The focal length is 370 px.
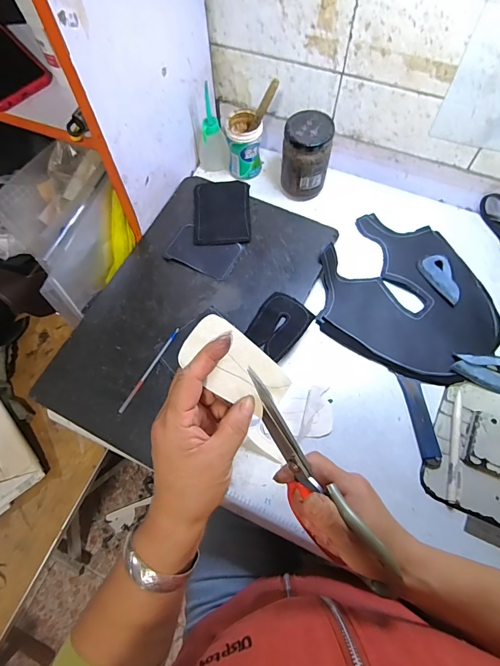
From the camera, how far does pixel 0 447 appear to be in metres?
0.642

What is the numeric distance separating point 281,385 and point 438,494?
0.901 ft

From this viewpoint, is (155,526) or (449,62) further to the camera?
(449,62)

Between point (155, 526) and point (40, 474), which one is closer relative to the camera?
point (155, 526)

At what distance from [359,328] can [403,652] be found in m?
0.348

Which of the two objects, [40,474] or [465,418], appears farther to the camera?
[40,474]

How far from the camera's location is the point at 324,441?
444 mm

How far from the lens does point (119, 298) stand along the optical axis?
1.679 ft

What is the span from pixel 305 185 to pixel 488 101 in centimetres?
22.7

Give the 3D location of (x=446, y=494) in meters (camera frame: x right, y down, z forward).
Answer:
(0.220, 0.183, 0.411)

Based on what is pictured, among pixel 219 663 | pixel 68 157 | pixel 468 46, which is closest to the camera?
pixel 219 663

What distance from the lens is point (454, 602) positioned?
0.259 m

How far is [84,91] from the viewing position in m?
0.376

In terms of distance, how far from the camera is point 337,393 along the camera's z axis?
0.467 m

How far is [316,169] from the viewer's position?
0.539 meters

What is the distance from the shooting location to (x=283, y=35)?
0.516m

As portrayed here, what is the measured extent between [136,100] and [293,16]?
22.2 cm

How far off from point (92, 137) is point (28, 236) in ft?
0.667

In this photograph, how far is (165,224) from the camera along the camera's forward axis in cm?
56.2

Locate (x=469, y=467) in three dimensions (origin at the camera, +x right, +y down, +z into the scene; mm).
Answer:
(249, 155, 419)

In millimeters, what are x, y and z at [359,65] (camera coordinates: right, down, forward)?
(136, -333, 507)

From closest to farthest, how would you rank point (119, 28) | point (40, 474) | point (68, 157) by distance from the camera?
1. point (119, 28)
2. point (68, 157)
3. point (40, 474)

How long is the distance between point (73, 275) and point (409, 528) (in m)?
0.524
